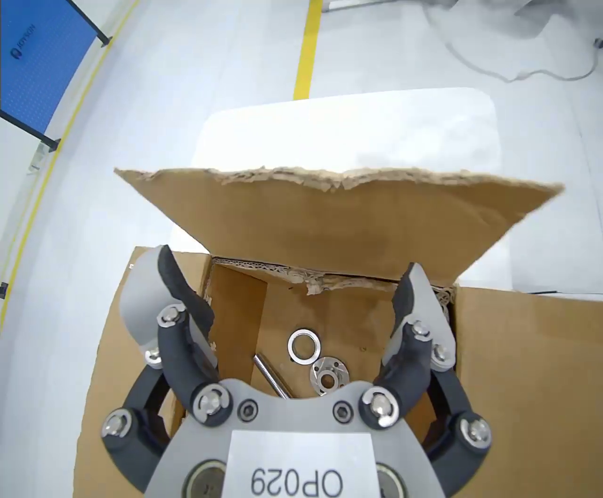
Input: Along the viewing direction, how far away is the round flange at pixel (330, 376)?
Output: That's 12.8 inches.
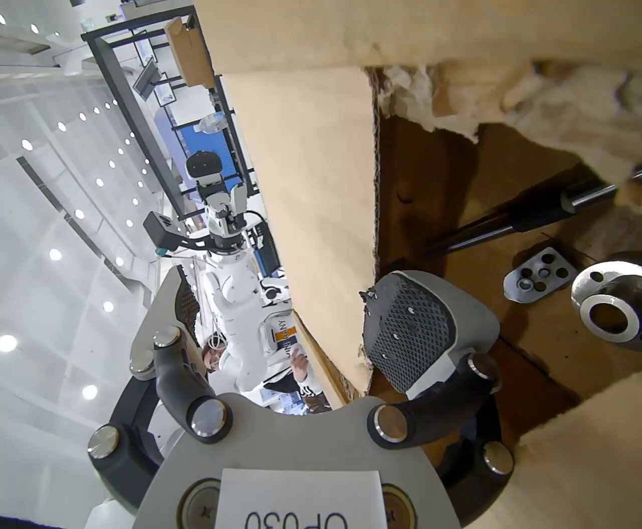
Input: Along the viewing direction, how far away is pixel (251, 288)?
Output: That's 19.5 inches.
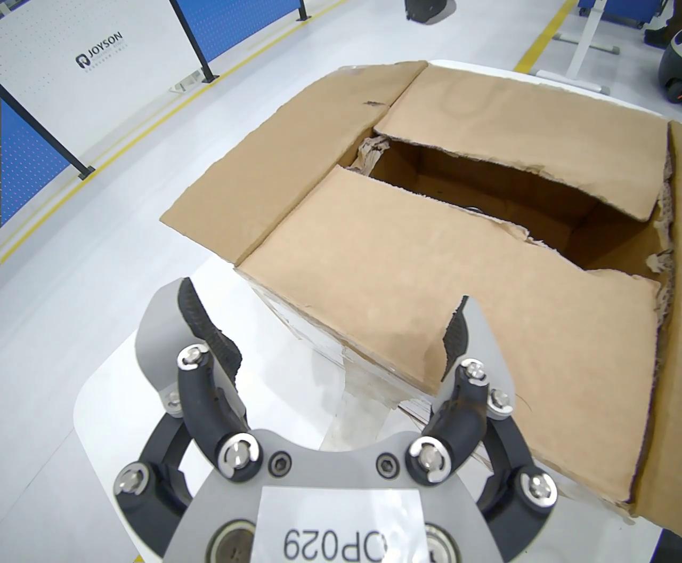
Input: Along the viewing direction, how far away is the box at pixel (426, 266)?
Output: That's 6.2 inches.
